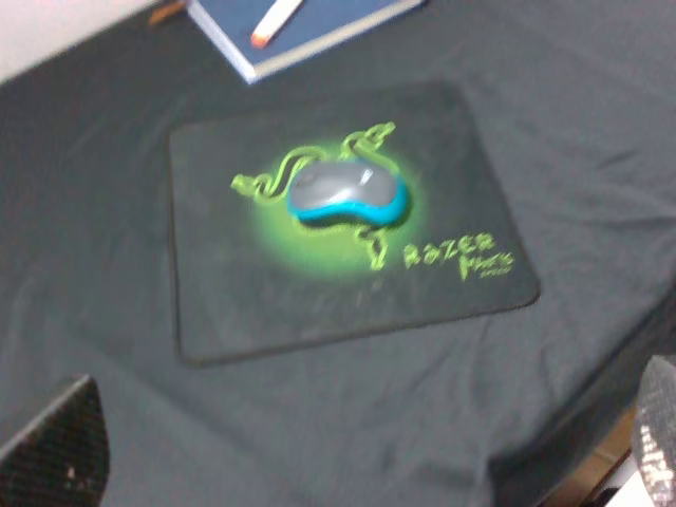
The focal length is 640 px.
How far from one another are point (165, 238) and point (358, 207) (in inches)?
6.10

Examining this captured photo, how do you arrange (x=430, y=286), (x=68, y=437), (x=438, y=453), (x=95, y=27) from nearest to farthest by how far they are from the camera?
(x=68, y=437) → (x=438, y=453) → (x=430, y=286) → (x=95, y=27)

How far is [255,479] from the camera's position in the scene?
1.334 feet

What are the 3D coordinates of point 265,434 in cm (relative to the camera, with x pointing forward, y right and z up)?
(42.2, -5.1, -11.7)

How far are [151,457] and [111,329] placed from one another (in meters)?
0.380

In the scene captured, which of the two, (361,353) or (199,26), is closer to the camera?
(361,353)

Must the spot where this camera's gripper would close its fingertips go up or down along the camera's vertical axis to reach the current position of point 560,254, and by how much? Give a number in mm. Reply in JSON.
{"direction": "up", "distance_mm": 32}

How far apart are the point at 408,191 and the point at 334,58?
178mm

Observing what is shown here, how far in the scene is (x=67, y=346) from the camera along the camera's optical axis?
0.457 m

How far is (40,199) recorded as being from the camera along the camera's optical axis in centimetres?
52.8

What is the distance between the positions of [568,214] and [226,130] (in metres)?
0.300

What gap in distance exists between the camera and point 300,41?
62.7cm

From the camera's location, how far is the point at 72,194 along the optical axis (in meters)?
0.531

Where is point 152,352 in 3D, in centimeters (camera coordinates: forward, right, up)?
(45.4, -13.4, -6.7)

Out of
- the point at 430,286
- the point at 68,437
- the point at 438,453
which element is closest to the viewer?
the point at 68,437

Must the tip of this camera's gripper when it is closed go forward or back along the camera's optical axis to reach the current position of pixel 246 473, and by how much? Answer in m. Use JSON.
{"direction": "forward", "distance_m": 0.285}

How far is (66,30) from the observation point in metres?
0.628

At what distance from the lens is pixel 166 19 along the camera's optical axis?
0.656 metres

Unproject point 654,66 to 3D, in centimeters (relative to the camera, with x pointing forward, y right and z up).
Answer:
(61.7, 29.7, 18.2)

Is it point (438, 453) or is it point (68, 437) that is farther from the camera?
point (438, 453)

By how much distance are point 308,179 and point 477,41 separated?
25.5 cm

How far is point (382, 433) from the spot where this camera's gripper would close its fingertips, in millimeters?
311

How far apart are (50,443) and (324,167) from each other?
428 mm

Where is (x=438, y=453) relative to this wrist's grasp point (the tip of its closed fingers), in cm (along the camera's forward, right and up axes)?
(29.1, 5.8, -9.7)

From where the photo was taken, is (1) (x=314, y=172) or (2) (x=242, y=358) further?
(1) (x=314, y=172)

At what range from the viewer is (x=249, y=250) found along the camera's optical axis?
1.643 ft

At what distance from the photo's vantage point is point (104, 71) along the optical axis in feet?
2.009
